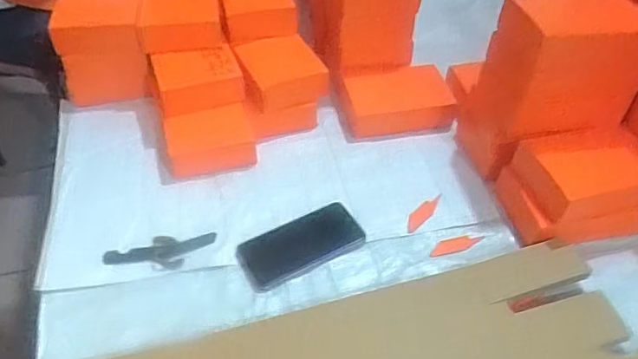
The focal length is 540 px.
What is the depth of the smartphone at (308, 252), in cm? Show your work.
Edge pixels: (244, 272), (356, 220)
True size across the view ≈ 16.5 cm
Apparent size = √((356 - 244)² + (272 - 220)²) = 123 px
Depth = focal length × true size / apparent size = 540 × 16.5 / 123 = 72.4 cm
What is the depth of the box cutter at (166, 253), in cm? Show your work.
Edge pixels: (106, 251), (211, 244)
True size across the view ≈ 13.7 cm
Apparent size = √((211 - 106)² + (251 - 244)²) = 105 px
Depth = focal length × true size / apparent size = 540 × 13.7 / 105 = 70.5 cm
